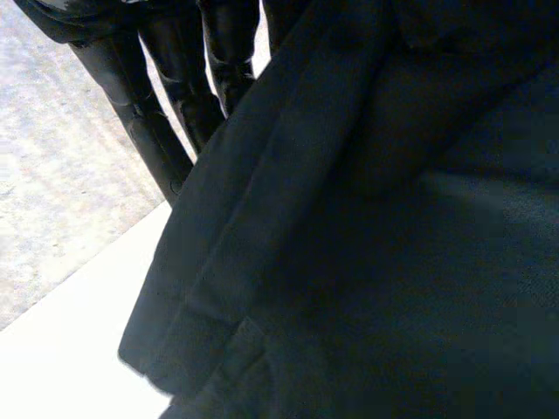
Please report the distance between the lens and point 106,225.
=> The depth is 53.9 centimetres.
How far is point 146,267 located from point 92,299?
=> About 7.9 centimetres, straight-line.
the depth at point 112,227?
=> Roughly 54.4 centimetres.
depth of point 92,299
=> Estimated at 43.7 centimetres.
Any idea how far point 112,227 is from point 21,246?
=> 11.9 centimetres
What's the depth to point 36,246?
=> Roughly 48.6 centimetres.
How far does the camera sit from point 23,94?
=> Somewhere near 46.2 centimetres.
